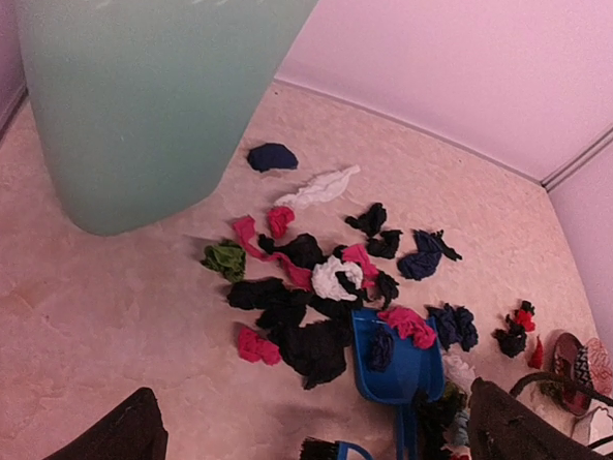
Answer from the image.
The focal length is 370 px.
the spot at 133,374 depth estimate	27.5 centimetres
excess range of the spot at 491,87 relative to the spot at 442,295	13.2 centimetres
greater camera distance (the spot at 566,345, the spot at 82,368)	the spot at 566,345
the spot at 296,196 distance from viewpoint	42.7 centimetres
